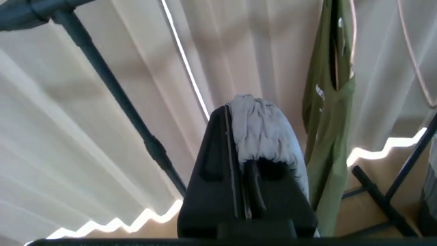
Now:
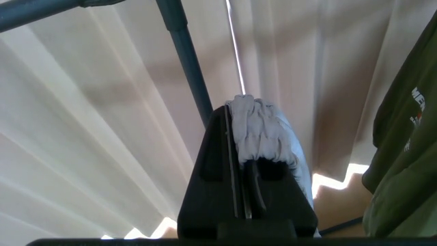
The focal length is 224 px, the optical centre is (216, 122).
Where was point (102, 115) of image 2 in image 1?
[68, 111]
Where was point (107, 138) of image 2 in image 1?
[75, 131]
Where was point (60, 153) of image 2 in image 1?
[34, 145]
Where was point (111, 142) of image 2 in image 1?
[79, 135]
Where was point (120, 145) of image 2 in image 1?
[88, 138]
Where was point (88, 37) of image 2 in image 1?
[44, 45]
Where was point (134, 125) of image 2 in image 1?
[98, 119]
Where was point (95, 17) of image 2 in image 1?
[48, 28]
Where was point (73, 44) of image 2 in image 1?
[32, 50]
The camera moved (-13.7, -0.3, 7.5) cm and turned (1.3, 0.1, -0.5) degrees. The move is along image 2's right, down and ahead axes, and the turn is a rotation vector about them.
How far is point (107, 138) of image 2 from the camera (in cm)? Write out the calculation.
Same point in image 1: (75, 131)
Lens distortion: small
Corrected for the turn = (75, 131) rotated by (-1.3, -0.1, 0.5) degrees = (74, 135)
Shift in x = 74 - 107 = -33 px
Pixels from centre = 74 - 216 = -142 px
Depth = (focal length · move right - pixels from centre · move ahead) / shift = (224 · (-13.7) - (-142) · 7.5) / (-33) = (-3068.8 - (-1065)) / (-33) = -2003.8 / (-33) = 60.7 cm
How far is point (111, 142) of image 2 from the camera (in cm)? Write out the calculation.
Same point in image 1: (79, 135)
Lens distortion: small
Corrected for the turn = (79, 135) rotated by (-1.3, -0.1, 0.5) degrees = (78, 139)
Shift in x = 78 - 111 = -33 px
Pixels from centre = 78 - 216 = -138 px
Depth = (focal length · move right - pixels from centre · move ahead) / shift = (224 · (-13.7) - (-138) · 7.5) / (-33) = (-3068.8 - (-1035)) / (-33) = -2033.8 / (-33) = 61.6 cm
